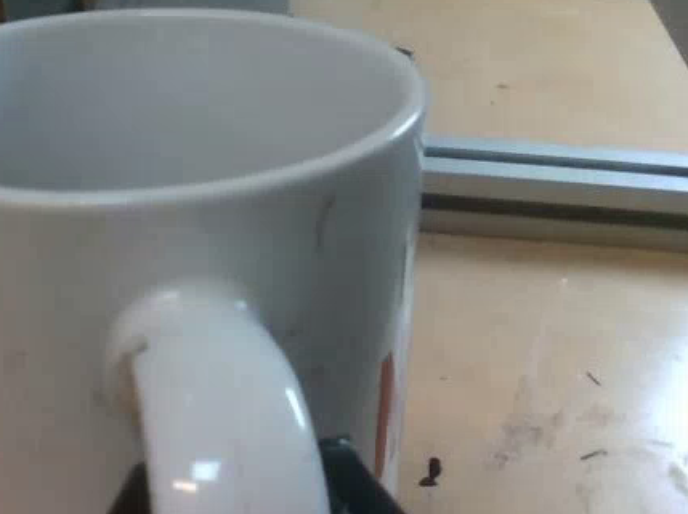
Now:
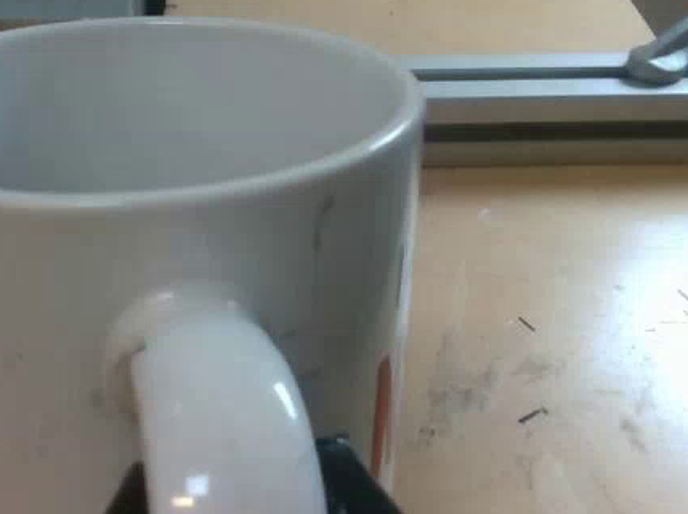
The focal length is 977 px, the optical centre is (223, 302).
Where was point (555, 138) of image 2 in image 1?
[633, 225]
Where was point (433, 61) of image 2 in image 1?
[526, 147]
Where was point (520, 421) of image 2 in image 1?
[582, 458]
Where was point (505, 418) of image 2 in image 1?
[570, 454]
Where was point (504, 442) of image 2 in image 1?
[567, 474]
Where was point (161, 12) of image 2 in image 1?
hidden
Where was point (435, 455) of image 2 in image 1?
[506, 477]
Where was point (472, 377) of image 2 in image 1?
[543, 417]
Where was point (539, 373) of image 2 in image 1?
[601, 421]
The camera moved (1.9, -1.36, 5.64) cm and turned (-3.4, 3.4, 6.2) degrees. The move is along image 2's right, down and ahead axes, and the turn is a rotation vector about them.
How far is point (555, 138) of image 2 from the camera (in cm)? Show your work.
Match in image 1: (633, 225)
Lens distortion: small
Without the rotation = (633, 225) rotated by (3.4, -3.4, -6.2) degrees = (556, 129)
Shift in y = 129 − 138 = -9 px, too small to triangulate
Depth by eye ≈ 36.0 cm
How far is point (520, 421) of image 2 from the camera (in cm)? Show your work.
Match in image 1: (582, 458)
Lens distortion: small
Without the rotation = (582, 458) rotated by (3.4, -3.4, -6.2) degrees = (527, 361)
Shift in y = 361 − 421 = -60 px
Pixels from centre = 361 − 302 = 59 px
Depth = (focal length × move down − pixels from centre × move ahead) ÷ shift = (977 × (-1.36) − 59 × 5.64) ÷ (-60) = (-1328.72 − 332.76) ÷ (-60) = -1661.48 ÷ (-60) = 27.7 cm
